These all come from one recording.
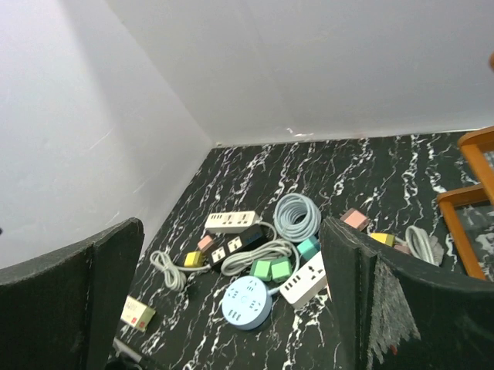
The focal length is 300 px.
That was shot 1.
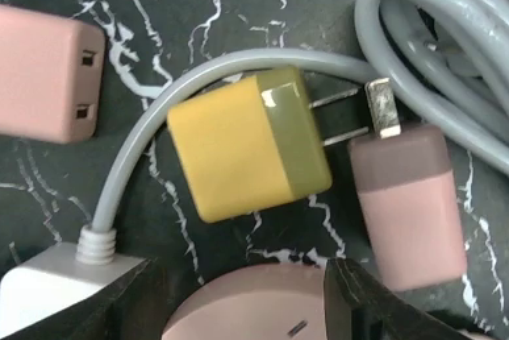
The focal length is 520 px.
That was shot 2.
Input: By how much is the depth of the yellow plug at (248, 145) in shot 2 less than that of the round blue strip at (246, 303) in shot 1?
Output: 47.8 centimeters
